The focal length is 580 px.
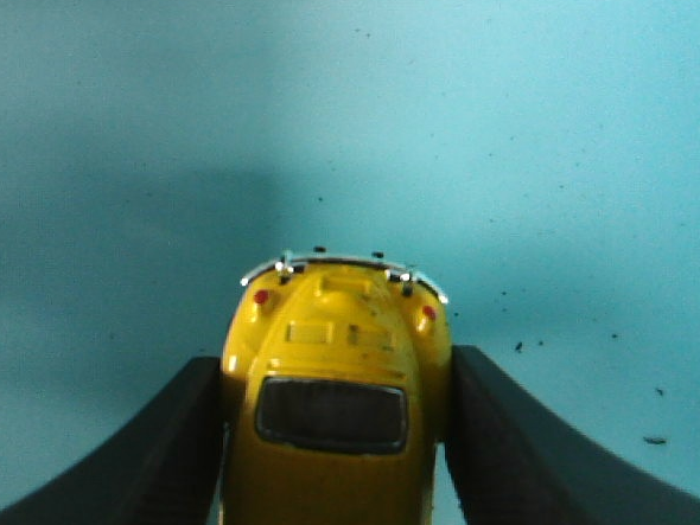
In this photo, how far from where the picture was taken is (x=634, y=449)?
150 mm

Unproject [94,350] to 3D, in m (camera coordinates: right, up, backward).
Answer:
(-0.073, -0.025, -0.168)

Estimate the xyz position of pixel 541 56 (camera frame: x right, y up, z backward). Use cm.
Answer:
(5.4, 5.8, -16.2)

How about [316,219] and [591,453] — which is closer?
[591,453]

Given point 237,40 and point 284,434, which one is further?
point 237,40

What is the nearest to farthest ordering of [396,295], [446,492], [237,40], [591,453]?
[591,453] → [396,295] → [446,492] → [237,40]

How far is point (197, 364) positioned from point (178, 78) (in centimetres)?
10.0

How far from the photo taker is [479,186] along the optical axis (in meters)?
0.161

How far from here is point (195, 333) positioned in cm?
16.5

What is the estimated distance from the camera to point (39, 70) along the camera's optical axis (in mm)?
178

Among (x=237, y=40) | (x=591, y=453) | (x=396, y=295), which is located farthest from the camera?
(x=237, y=40)

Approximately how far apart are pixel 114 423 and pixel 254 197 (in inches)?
2.92

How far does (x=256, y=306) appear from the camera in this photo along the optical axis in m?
0.104

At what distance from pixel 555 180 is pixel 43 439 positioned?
160 millimetres

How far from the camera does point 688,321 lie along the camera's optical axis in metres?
0.151

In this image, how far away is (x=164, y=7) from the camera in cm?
17.5

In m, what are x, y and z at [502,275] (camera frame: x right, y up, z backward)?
(0.041, -0.003, -0.158)

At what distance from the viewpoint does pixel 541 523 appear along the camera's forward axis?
0.244ft

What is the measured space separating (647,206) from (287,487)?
0.120 meters

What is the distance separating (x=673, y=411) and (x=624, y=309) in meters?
0.028

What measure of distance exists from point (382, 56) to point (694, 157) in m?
0.089

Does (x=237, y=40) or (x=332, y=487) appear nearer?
(x=332, y=487)

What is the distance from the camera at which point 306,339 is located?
0.096 metres
